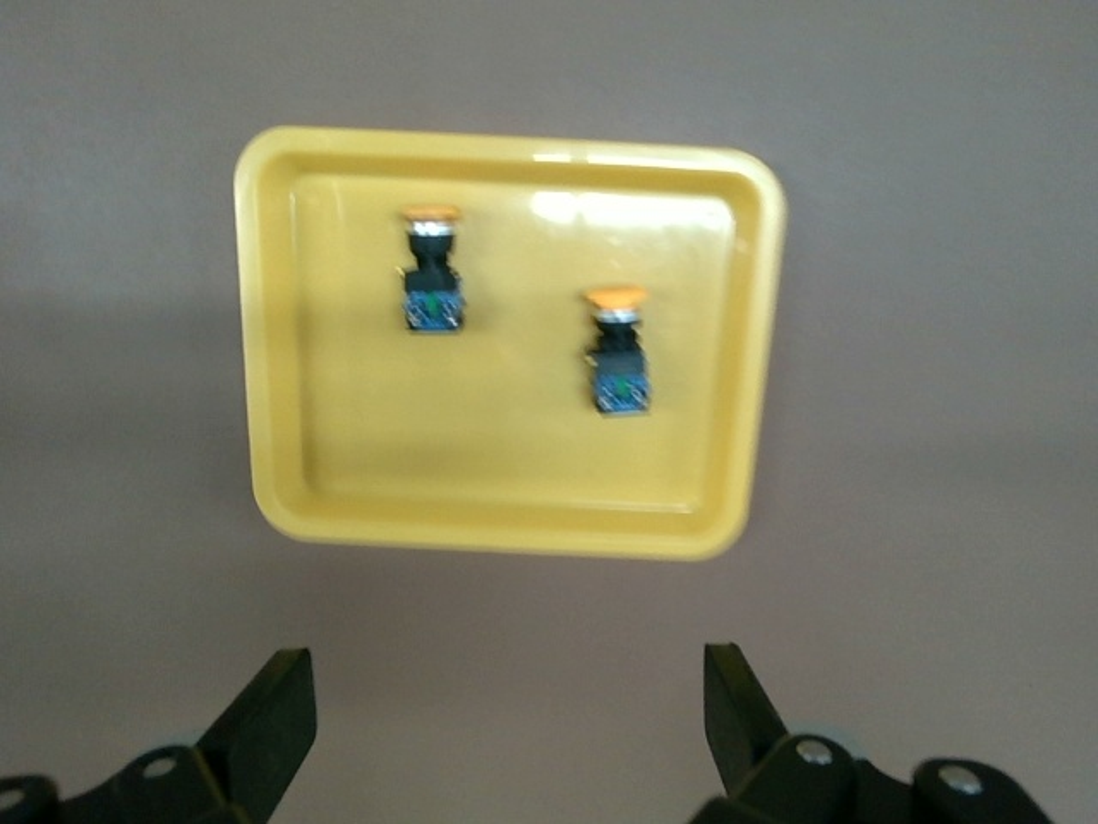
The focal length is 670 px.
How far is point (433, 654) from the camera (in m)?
0.502
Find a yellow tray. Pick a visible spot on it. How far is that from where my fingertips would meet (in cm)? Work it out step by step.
Where the fingertips would meet: pixel (509, 656), depth: about 16.4 cm
Yellow tray: pixel (467, 438), depth: about 46.2 cm
Ahead = object depth - fingertip depth = 46.2 - 16.4 = 29.8 cm
Right of the fingertips: about -4.9 cm
Down from the fingertips: about -4.3 cm
Distance = sqrt(ahead^2 + right^2 + down^2) = sqrt(29.8^2 + (-4.9)^2 + (-4.3)^2) = 30.5 cm
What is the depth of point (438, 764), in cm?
52.6
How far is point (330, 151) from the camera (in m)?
0.396
